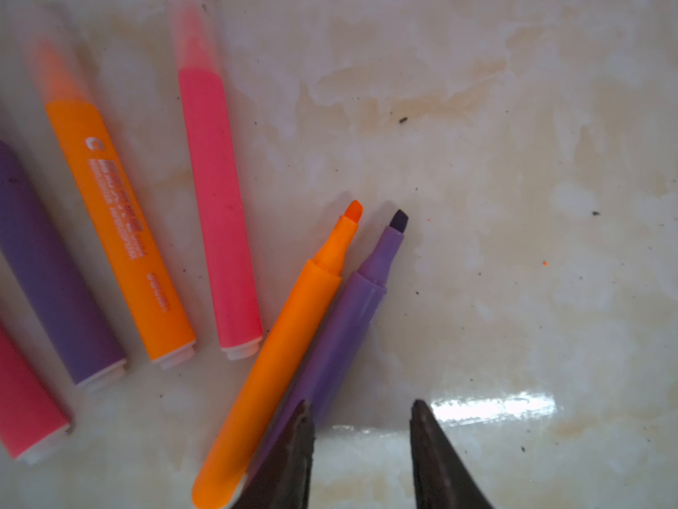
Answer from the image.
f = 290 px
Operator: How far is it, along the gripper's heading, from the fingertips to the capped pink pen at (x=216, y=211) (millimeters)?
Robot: About 39 mm
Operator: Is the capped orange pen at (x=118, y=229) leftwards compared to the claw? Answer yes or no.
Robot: Yes
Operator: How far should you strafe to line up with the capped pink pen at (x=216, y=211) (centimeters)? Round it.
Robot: 5 cm left
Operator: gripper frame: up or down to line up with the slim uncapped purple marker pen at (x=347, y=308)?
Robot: Up
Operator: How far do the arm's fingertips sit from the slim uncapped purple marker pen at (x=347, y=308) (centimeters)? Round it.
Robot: About 3 cm
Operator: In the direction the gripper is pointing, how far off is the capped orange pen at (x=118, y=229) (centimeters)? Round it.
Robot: About 3 cm
